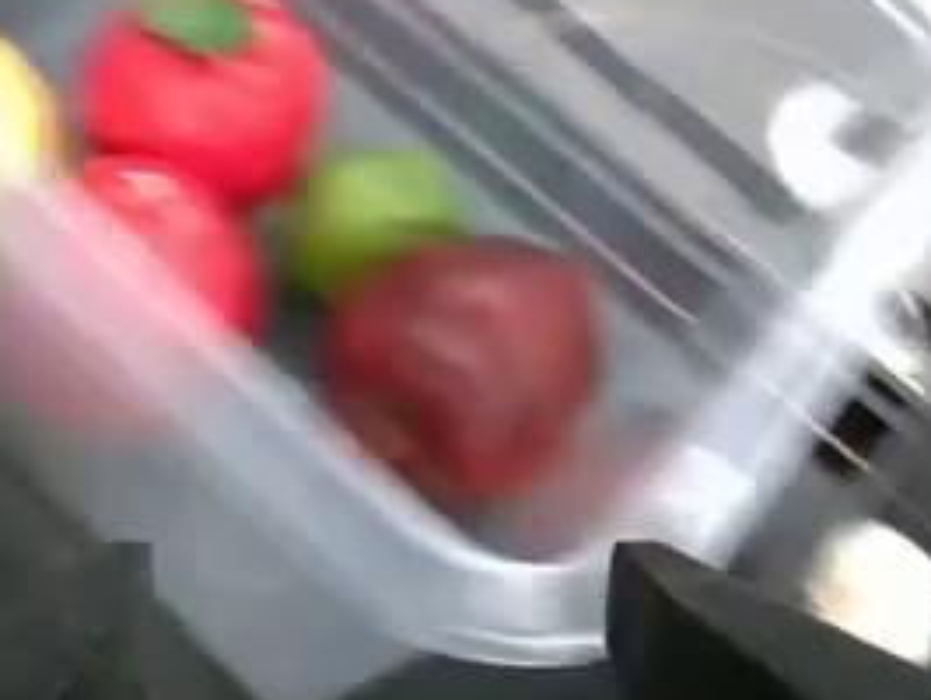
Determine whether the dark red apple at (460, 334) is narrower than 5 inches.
yes
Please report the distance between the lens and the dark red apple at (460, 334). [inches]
10.8 inches
